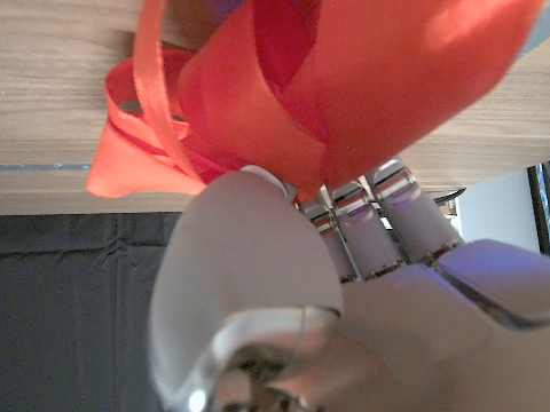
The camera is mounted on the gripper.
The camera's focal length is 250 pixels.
Which lies at the greater depth: the spot at pixel x=61, y=49 or the spot at pixel x=85, y=393?
spot at pixel x=85, y=393
Checking: how far is the spot at pixel x=118, y=321 from my camera right now (centimeters)?
58.9
Tell me: the spot at pixel x=20, y=293 or the spot at pixel x=48, y=140, which is nearer the camera?
spot at pixel x=48, y=140
the camera and the spot at pixel x=489, y=124 more than 10 cm apart? (yes/no)
yes
Tell me how far into the scene the spot at pixel x=37, y=282 sits, measured from the camera. (Unit: centimeters)
58.4
From the spot at pixel x=118, y=321, how far is the spot at pixel x=20, y=293 (centimeters)?
23.2
